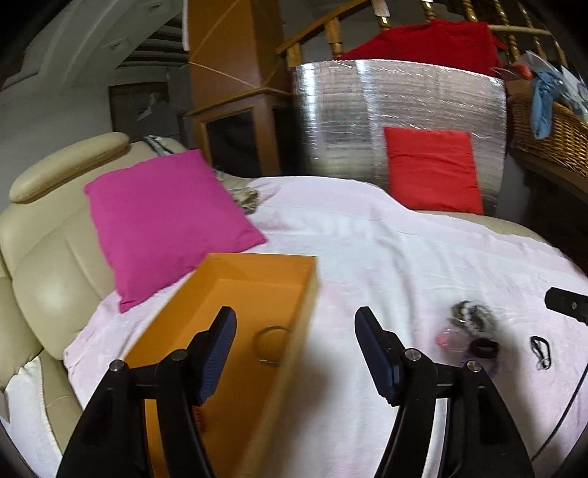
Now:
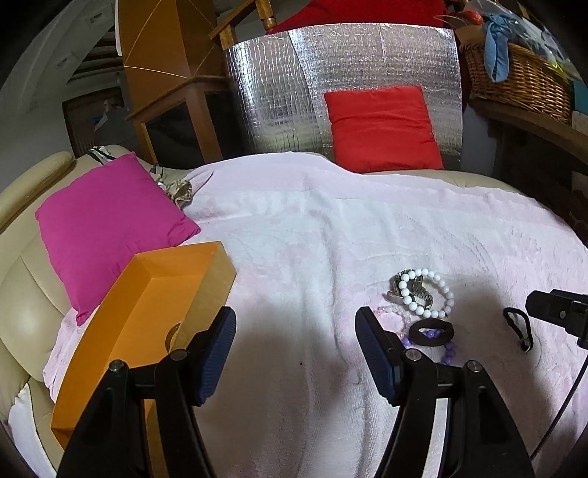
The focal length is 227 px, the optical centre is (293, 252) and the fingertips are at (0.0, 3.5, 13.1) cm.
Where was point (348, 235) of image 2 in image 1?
[415, 266]
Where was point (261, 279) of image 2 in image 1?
[345, 296]
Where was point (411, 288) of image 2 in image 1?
[470, 314]
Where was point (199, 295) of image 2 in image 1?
[301, 303]
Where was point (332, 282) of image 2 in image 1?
[409, 304]
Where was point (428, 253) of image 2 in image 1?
[478, 289]
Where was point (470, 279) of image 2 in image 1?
[509, 313]
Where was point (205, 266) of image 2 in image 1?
[300, 277]
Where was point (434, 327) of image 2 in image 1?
[487, 346]
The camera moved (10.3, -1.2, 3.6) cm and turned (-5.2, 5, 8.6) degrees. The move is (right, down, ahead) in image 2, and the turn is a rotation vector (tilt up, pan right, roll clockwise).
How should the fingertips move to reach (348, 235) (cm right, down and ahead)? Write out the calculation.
In image 1: (415, 266)
Lens distortion: too large to triangulate
Depth: about 35.8 cm
Right of the camera: about 8.8 cm
Down from the camera: about -2.8 cm
From the fingertips = (right, down, depth) - fingertips = (8.8, -2.8, 35.8) - (0.0, 3.5, 13.1) = (8.8, -6.3, 22.7) cm
Would closing now pinch that exact spot? no
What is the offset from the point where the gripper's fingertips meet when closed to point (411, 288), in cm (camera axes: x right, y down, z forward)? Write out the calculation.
In image 1: (470, 314)
Lens distortion: too large to triangulate
Depth: about 23.0 cm
Right of the camera: about 13.4 cm
Down from the camera: about 4.0 cm
From the fingertips = (right, down, depth) - fingertips = (13.4, 4.0, 23.0) - (0.0, 3.5, 13.1) = (13.4, 0.5, 9.9) cm
Would closing now pinch that exact spot? no
